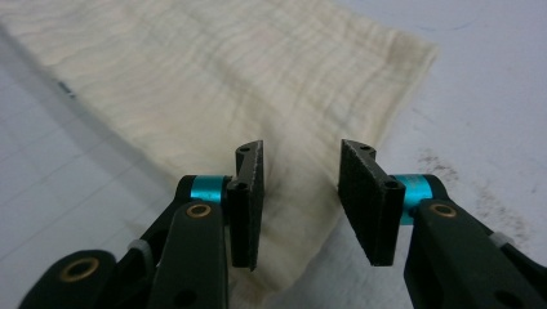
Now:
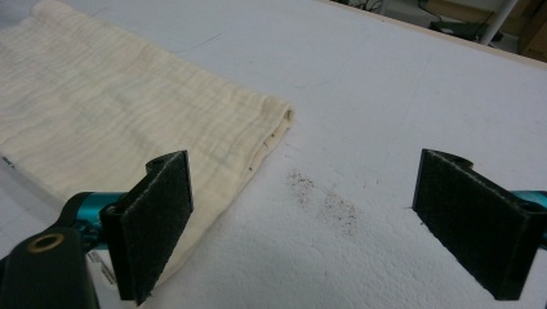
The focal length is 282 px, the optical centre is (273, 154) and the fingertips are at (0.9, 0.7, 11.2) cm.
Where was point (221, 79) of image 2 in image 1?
[328, 2]
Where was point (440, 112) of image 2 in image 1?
out of view
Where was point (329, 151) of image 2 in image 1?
[478, 129]
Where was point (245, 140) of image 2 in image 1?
[373, 99]
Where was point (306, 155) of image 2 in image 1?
[444, 130]
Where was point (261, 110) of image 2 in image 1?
[388, 56]
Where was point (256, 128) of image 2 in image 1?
[385, 81]
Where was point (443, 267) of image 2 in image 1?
out of view
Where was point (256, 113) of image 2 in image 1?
[381, 61]
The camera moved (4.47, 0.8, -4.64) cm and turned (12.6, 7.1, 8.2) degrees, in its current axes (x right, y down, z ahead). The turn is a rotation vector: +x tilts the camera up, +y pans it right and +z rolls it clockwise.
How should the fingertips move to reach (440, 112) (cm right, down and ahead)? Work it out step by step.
Same point in image 1: out of view, so can't triangulate
Depth: about 23.6 cm
Right of the camera: about 14.2 cm
Down from the camera: about -3.5 cm
From the fingertips = (right, down, depth) - fingertips = (14.2, -3.5, 23.6) - (0.9, 0.7, 11.2) = (13.3, -4.2, 12.4) cm
Between the fingers? no
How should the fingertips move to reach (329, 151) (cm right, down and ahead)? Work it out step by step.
Same point in image 1: (478, 129)
Lens distortion: small
Without the rotation = (478, 129) rotated by (-12.6, -7.1, -8.2) degrees = (427, 166)
Parallax in x = 427 - 329 = 98 px
Pixels from centre = 427 - 273 = 154 px
Depth = (focal length * move right - pixels from centre * move ahead) / parallax = (282 * 4.47 - 154 * (-4.64)) / 98 = (1260.54 - (-714.56)) / 98 = 1975.1 / 98 = 20.2 cm
Right of the camera = (x - centre x) * depth / focal length = (329 - 273) * 20.2 / 282 = 4.0 cm
Down from the camera = (y - centre y) * depth / focal length = (151 - 154) * 20.2 / 282 = -0.2 cm
From the fingertips = (right, down, depth) - fingertips = (4.0, -0.2, 20.2) - (0.9, 0.7, 11.2) = (3.1, -0.9, 9.0) cm
Between the fingers? no
